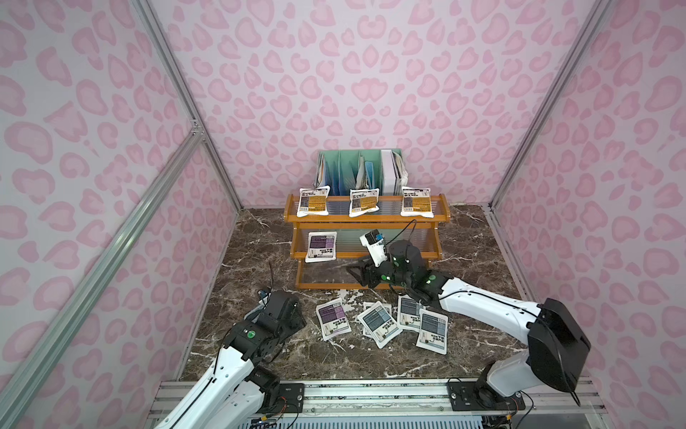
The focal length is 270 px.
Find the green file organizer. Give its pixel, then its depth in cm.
(385, 170), 97.6 cm
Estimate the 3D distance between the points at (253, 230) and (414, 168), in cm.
74.2
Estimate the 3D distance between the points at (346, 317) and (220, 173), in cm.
76.3
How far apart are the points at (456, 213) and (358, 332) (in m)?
0.697
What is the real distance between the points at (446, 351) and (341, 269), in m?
0.449
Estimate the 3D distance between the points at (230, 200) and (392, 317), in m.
0.865
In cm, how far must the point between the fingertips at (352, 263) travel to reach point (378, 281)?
10.4
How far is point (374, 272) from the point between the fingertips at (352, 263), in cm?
10.4
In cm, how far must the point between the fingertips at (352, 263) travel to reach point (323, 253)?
12.4
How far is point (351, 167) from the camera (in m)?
1.079
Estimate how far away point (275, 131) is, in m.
0.999
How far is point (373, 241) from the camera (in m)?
0.695
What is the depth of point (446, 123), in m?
0.984
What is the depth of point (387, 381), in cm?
78.2
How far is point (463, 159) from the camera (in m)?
1.099
